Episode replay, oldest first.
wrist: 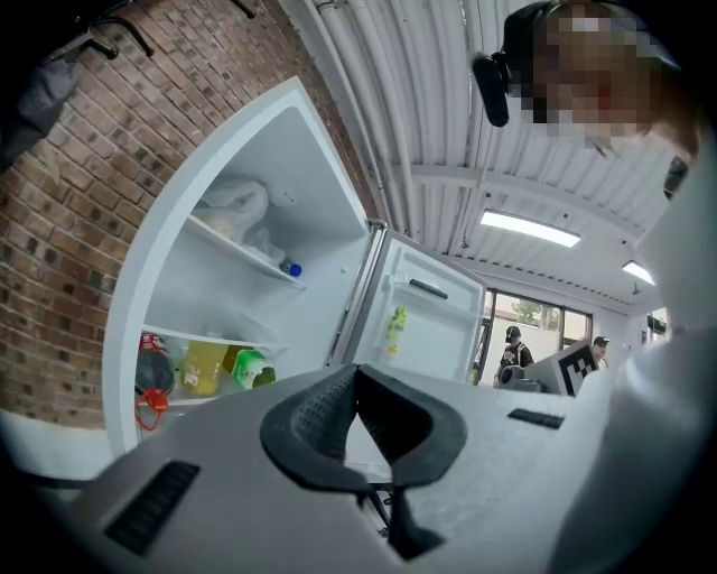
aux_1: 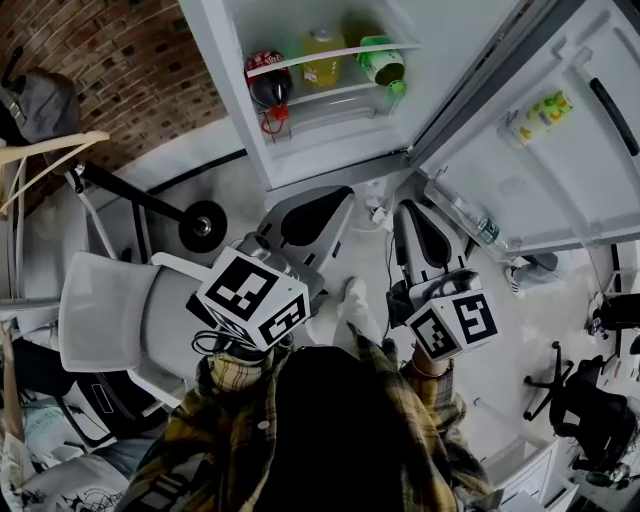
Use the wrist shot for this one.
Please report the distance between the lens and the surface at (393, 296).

Close to 19.0 in.

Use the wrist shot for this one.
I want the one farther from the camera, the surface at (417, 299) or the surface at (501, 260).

I'd go with the surface at (501, 260).

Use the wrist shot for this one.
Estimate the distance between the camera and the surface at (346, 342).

Roughly 18.1 in.

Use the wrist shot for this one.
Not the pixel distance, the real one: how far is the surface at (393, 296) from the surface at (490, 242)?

I get 105.9 in.

